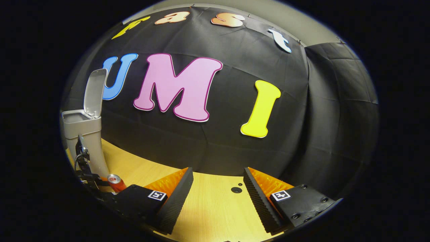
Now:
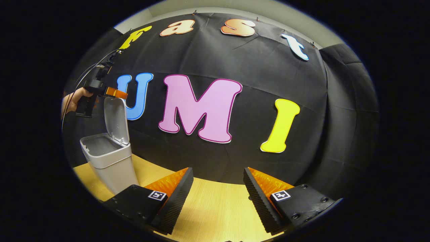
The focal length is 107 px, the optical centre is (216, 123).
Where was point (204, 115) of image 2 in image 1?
[181, 90]
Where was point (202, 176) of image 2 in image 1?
[177, 164]
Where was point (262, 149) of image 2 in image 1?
[242, 131]
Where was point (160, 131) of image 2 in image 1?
[134, 110]
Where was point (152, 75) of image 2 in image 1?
[136, 55]
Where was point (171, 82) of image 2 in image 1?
[153, 60]
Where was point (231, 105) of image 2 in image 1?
[210, 81]
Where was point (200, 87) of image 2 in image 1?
[181, 65]
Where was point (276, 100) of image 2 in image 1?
[257, 81]
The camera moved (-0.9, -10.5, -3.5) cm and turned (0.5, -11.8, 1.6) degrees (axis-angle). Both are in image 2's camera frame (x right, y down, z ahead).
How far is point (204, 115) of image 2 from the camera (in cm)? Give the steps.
In image 1: (181, 90)
Lens distortion: too large to triangulate
Estimated depth ≈ 46.9 cm
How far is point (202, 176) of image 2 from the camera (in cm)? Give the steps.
In image 1: (177, 164)
Lens distortion: too large to triangulate
Estimated depth ≈ 59.6 cm
